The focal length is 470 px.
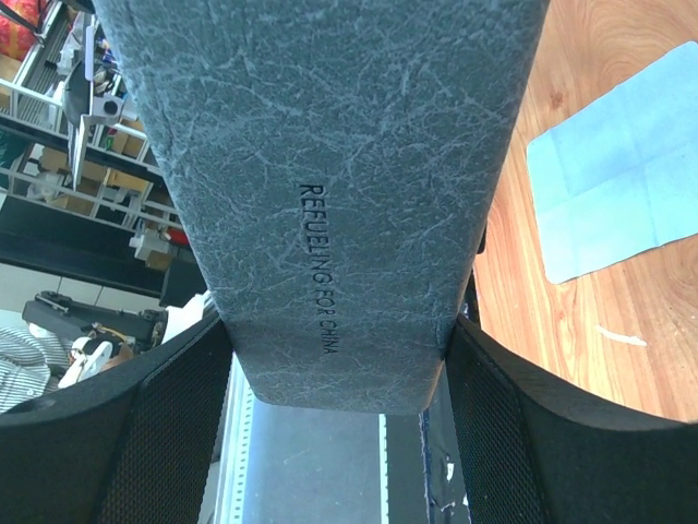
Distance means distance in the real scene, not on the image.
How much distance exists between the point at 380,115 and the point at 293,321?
0.064 meters

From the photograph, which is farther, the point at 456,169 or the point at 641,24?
the point at 641,24

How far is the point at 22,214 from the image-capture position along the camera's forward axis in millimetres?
4331

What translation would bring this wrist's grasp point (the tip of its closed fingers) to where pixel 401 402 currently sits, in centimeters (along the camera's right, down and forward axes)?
(2.1, 2.9, 0.9)

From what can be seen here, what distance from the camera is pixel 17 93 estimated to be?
4076 millimetres

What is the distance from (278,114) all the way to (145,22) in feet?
0.074

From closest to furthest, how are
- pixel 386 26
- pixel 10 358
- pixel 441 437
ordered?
pixel 386 26, pixel 441 437, pixel 10 358

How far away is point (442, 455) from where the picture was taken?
38.9 centimetres

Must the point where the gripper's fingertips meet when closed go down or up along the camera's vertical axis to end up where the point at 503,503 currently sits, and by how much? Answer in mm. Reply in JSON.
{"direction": "down", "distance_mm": 26}

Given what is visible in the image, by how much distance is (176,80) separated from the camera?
0.074 m

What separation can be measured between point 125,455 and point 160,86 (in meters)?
0.060

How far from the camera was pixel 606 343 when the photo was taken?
0.300 metres

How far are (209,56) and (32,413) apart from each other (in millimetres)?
59

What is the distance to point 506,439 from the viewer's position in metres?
0.083

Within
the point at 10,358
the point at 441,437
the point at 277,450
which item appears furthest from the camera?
the point at 10,358

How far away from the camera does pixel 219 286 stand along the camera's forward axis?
0.114 meters

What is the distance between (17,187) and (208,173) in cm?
519.4

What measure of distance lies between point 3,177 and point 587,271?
5.176 meters

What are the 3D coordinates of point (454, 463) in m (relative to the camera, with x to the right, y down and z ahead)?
(0.085, 0.163, 0.377)

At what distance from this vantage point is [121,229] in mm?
4733

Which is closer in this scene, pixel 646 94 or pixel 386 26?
pixel 386 26

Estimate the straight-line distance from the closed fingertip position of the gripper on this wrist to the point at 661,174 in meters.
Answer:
0.267

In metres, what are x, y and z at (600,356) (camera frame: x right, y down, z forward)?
(0.164, 0.061, 0.301)

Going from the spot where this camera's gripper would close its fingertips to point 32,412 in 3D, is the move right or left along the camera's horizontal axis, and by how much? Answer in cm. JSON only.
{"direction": "left", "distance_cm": 4.5}

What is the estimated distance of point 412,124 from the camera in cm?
7.6

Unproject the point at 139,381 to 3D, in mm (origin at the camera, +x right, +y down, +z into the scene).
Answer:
(-40, 23, 89)
